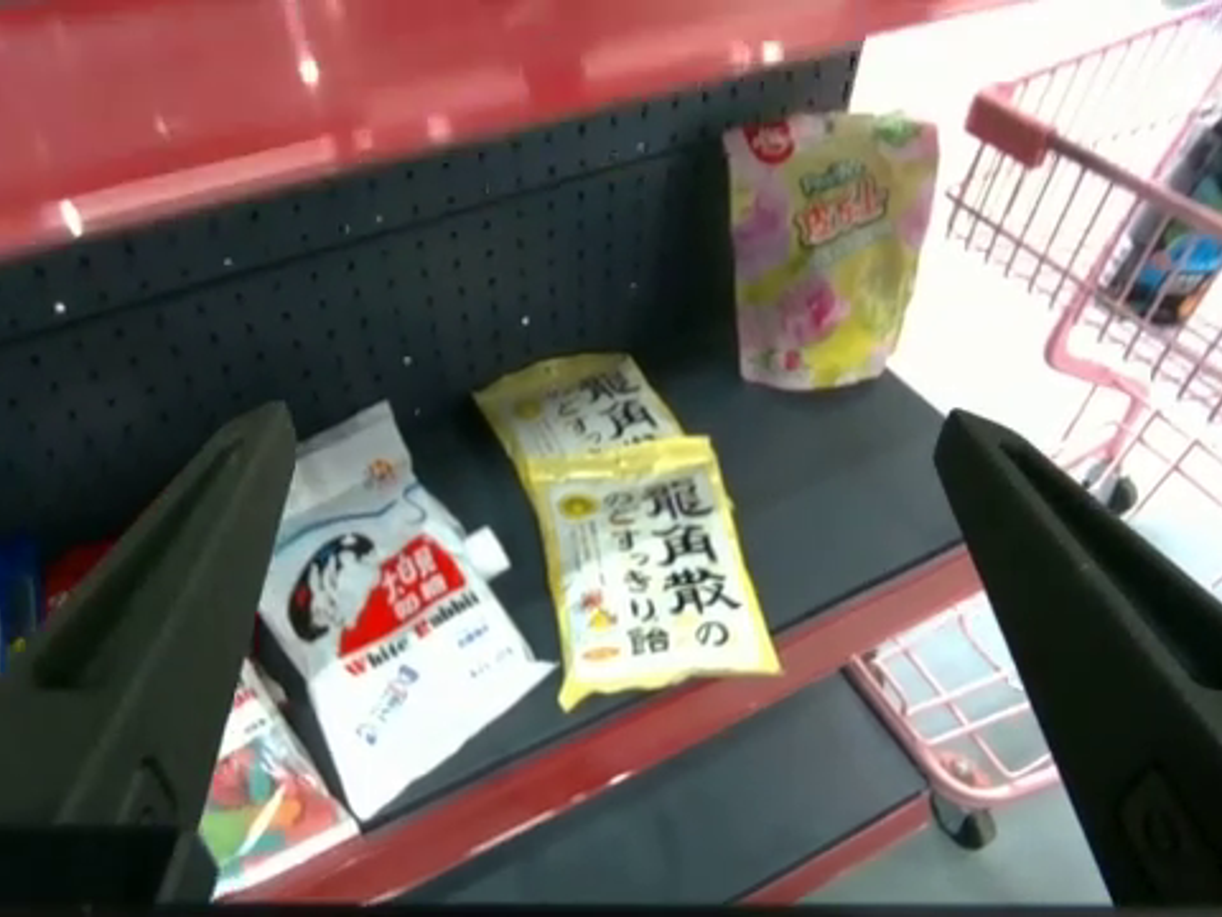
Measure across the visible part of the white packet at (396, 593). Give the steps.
True size ≈ 11.9 cm
Edges: (292, 659), (464, 550)
Size in the image = √((464 − 292)² + (659 − 550)²) = 204 px
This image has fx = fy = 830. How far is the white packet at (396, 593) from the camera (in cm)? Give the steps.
Distance from the camera = focal length × true size ÷ size in the image = 830 × 11.9 ÷ 204 = 48.4 cm
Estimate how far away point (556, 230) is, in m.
0.599
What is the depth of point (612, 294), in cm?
66.3
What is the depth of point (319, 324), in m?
0.562
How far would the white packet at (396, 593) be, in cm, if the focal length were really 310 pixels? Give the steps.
Distance from the camera = focal length × true size ÷ size in the image = 310 × 11.9 ÷ 204 = 18.1 cm
